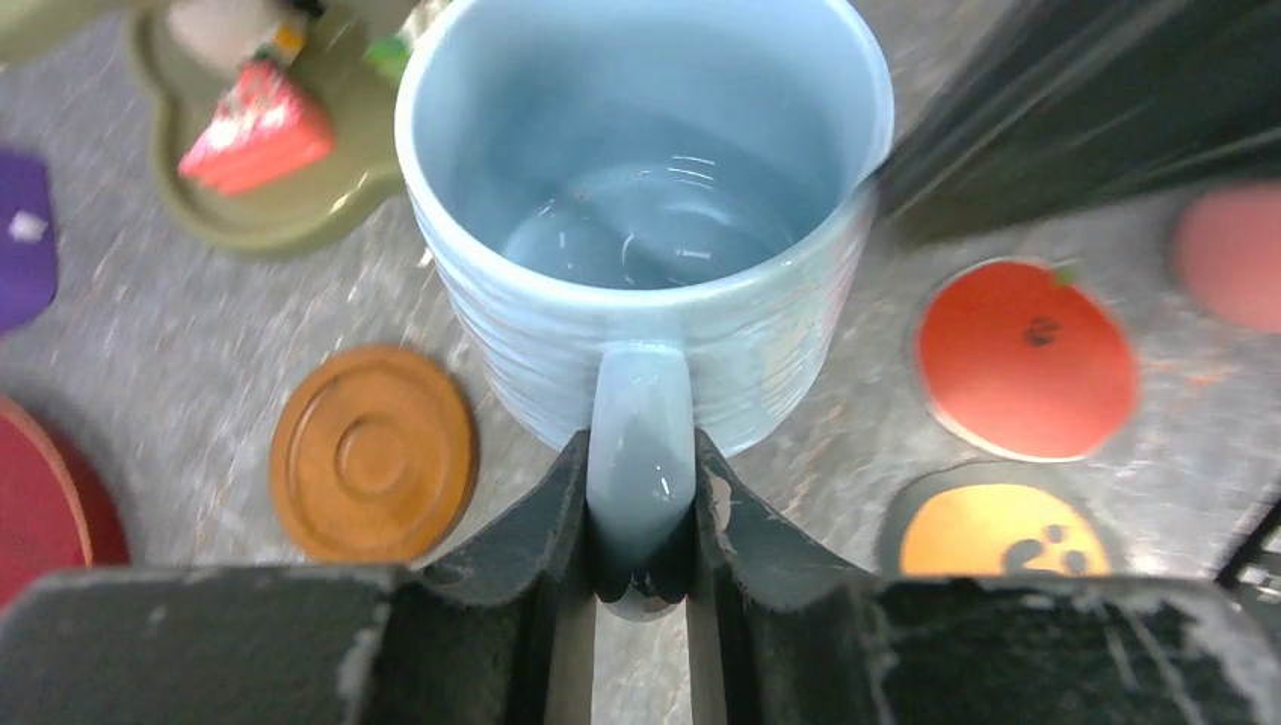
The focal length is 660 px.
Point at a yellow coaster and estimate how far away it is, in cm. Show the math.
Pixel: (976, 524)
Opposite edges: (885, 520), (1095, 520)
Apparent size = 1095 - 885 = 210 px
Physical size ~ 7.8 cm
Depth = focal length * physical size / apparent size = 660 * 7.8 / 210 = 24.5 cm
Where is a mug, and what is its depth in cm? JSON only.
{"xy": [642, 142], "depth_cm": 16.8}
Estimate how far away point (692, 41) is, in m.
0.146
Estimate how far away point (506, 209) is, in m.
0.158
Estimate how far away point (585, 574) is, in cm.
11.0
